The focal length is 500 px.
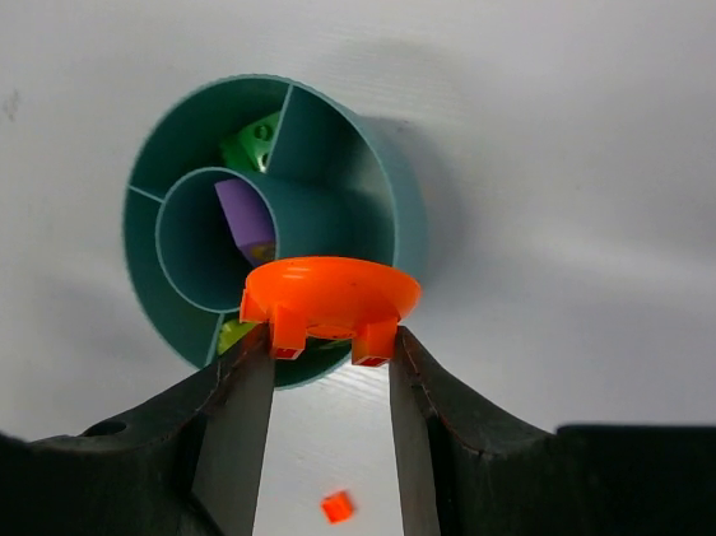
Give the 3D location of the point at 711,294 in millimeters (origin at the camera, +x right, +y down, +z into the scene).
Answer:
(183, 14, 260)

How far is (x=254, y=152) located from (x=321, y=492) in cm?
23.2

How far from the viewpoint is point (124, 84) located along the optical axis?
361 millimetres

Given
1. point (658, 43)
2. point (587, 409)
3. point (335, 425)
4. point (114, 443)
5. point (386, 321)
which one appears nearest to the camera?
point (114, 443)

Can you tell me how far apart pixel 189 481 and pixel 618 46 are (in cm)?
28.8

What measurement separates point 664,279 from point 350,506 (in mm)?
240

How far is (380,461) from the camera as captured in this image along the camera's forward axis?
0.328 metres

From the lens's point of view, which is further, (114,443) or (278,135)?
(278,135)

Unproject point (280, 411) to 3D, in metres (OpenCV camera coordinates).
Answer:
(-0.054, 0.101, 0.348)

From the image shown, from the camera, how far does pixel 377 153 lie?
21.5 centimetres

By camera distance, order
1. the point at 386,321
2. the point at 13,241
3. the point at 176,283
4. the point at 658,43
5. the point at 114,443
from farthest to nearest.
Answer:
the point at 13,241 → the point at 658,43 → the point at 176,283 → the point at 386,321 → the point at 114,443

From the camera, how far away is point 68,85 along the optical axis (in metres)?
0.377

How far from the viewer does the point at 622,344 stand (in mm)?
275

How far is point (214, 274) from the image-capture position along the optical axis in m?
0.241

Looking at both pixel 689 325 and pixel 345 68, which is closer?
pixel 689 325

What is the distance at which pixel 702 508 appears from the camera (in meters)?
0.031

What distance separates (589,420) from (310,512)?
0.197 meters

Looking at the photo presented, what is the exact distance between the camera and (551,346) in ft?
0.942

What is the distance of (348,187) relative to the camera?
29.5cm

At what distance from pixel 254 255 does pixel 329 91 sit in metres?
0.147

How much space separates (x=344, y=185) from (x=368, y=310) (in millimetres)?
178

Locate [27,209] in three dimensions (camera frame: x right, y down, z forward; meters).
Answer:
(-0.273, -0.048, 0.404)

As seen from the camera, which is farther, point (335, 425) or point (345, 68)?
point (335, 425)
